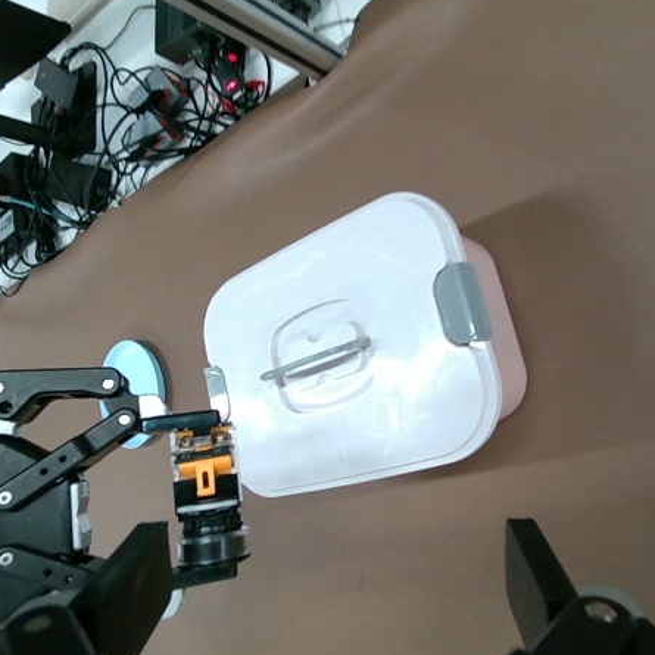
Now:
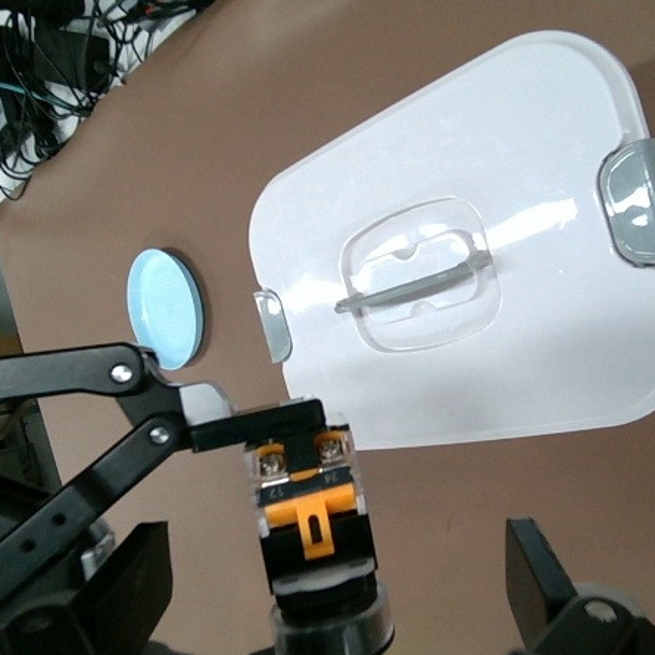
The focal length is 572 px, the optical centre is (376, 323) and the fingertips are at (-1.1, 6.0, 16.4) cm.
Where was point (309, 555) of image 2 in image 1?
[200, 493]
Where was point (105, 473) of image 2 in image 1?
[91, 437]
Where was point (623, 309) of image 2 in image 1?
[450, 376]
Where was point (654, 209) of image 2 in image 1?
[464, 307]
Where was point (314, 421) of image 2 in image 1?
[213, 421]
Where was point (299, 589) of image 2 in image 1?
[195, 512]
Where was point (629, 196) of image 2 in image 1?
[450, 299]
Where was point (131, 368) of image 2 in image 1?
[114, 381]
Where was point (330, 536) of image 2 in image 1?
[213, 485]
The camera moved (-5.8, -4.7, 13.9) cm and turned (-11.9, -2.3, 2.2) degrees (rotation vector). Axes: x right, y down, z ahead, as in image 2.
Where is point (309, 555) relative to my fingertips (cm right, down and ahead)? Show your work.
In image 1: (200, 493)
Lens distortion: small
Without the rotation = (200, 493) rotated by (11.9, 2.3, -2.2) degrees = (235, 374)
Shift in y = 374 − 555 = -181 px
Pixels from centre = 374 − 323 = 51 px
Depth = (focal length × move down − pixels from centre × move ahead) ÷ shift = (572 × (-4.7) − 51 × 13.9) ÷ (-181) = (-2688.4 − 708.9) ÷ (-181) = -3397.3 ÷ (-181) = 18.8 cm
Right of the camera = (x − centre x) × depth ÷ focal length = (309 − 376) × 18.8 ÷ 572 = -2.2 cm
Down from the camera = (y − centre y) × depth ÷ focal length = (555 − 323) × 18.8 ÷ 572 = 7.6 cm
Offset = (right, down, depth) − fingertips = (-2.2, 7.6, 18.8) − (-1.1, 6.0, 16.4) = (-1.1, 1.6, 2.4) cm
Between the fingers? no
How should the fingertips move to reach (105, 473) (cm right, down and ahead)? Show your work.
In image 1: (91, 437)
Lens distortion: small
Without the rotation = (91, 437) rotated by (11.9, 2.3, -2.2) degrees = (127, 326)
Shift in y = 326 − 473 = -147 px
Pixels from centre = 326 − 323 = 3 px
Depth = (focal length × move down − pixels from centre × move ahead) ÷ shift = (572 × (-4.7) − 3 × 13.9) ÷ (-147) = (-2688.4 − 41.7) ÷ (-147) = -2730.1 ÷ (-147) = 18.6 cm
Right of the camera = (x − centre x) × depth ÷ focal length = (105 − 376) × 18.6 ÷ 572 = -8.8 cm
Down from the camera = (y − centre y) × depth ÷ focal length = (473 − 323) × 18.6 ÷ 572 = 4.9 cm
Offset = (right, down, depth) − fingertips = (-8.8, 4.9, 18.6) − (-1.1, 6.0, 16.4) = (-7.7, -1.1, 2.2) cm
Between the fingers? no
